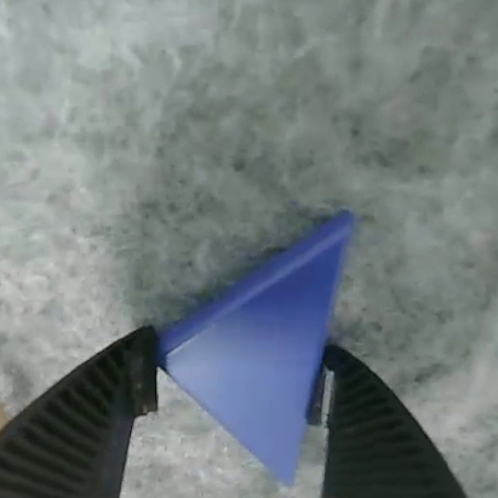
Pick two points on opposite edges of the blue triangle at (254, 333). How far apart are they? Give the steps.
True size ≈ 2.8 cm
Endpoints: (184, 318), (322, 349)
Size in pixels = √((322 − 184)² + (349 − 318)²) = 141 px
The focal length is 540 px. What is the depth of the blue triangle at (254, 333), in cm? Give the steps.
Depth = focal length × true size ÷ size in pixels = 540 × 2.8 ÷ 141 = 10.7 cm
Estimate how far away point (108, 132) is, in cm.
9.5
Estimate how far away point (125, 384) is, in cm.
10.7
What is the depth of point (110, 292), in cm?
11.0
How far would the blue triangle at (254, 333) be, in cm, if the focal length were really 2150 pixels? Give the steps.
Depth = focal length × true size ÷ size in pixels = 2150 × 2.8 ÷ 141 = 42.7 cm
